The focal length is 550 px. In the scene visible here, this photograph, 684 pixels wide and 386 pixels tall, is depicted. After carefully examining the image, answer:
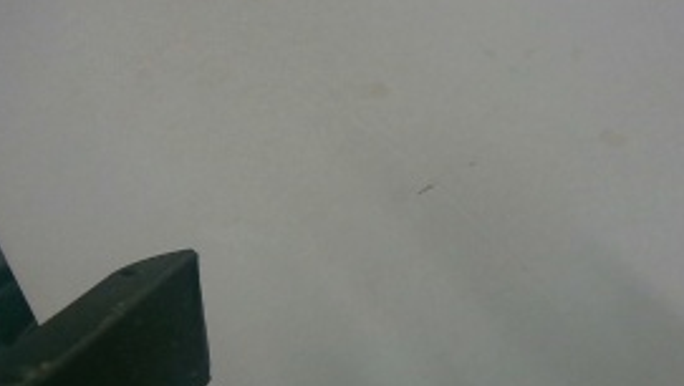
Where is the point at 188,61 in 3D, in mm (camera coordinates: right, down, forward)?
(-62, -53, 240)

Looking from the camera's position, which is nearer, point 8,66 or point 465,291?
point 465,291

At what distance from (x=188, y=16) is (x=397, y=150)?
4.78 inches

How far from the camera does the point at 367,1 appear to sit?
0.821 feet

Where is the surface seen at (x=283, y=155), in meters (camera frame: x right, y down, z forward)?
(-0.020, -0.013, 0.204)

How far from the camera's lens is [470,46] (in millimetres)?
225

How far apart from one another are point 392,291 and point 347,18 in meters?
0.131

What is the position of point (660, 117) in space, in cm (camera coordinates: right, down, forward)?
(11.8, -2.9, 19.2)

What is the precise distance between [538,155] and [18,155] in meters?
0.190

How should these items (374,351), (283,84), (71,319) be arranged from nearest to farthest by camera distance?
(71,319)
(374,351)
(283,84)

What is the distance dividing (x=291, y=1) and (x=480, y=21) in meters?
0.085

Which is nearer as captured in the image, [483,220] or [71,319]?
[71,319]

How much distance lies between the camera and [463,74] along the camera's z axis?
0.711ft

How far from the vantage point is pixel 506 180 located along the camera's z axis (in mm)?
185

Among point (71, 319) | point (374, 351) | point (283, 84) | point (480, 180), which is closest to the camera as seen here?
point (71, 319)

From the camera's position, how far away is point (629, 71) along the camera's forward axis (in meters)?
0.207

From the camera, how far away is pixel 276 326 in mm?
166

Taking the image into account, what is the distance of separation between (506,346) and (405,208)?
0.057m

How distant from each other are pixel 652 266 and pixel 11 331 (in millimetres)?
200

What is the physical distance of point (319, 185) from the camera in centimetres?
19.4

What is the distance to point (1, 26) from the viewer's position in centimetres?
26.8

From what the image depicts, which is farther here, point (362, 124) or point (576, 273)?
point (362, 124)

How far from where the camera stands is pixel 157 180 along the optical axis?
0.672 feet
